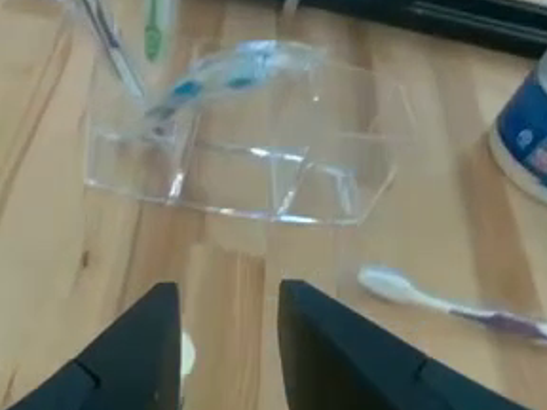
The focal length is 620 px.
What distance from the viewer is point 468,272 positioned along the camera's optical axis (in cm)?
41.1

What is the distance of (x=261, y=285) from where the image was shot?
1.171ft

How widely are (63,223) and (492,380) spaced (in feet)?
0.840

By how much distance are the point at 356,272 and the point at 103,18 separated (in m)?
0.209

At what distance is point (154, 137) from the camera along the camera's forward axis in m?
0.406

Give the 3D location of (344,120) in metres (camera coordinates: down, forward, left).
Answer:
(-0.064, 0.477, -0.052)

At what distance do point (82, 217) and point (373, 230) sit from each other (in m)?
0.185

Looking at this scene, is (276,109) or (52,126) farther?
(276,109)

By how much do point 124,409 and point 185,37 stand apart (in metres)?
0.461

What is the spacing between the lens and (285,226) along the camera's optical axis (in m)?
0.391

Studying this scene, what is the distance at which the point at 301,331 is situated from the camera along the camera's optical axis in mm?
92

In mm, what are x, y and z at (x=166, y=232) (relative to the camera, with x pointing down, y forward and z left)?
(16, 360, 64)

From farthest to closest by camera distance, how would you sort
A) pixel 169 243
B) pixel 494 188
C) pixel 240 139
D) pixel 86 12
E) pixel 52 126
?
pixel 494 188, pixel 240 139, pixel 52 126, pixel 169 243, pixel 86 12

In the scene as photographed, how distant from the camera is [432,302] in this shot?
0.377 m

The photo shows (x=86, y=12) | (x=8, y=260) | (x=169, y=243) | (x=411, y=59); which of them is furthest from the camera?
(x=411, y=59)

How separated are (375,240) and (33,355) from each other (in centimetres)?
22.1

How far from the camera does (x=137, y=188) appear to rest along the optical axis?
374 millimetres

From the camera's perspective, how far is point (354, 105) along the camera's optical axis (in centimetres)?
49.2

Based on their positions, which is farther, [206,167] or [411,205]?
[411,205]

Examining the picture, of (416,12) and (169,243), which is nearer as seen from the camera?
(169,243)

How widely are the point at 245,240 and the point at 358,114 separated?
0.165 meters

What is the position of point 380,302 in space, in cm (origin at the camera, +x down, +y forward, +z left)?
(5.7, 37.5, -6.1)

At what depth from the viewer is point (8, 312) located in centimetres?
29.8
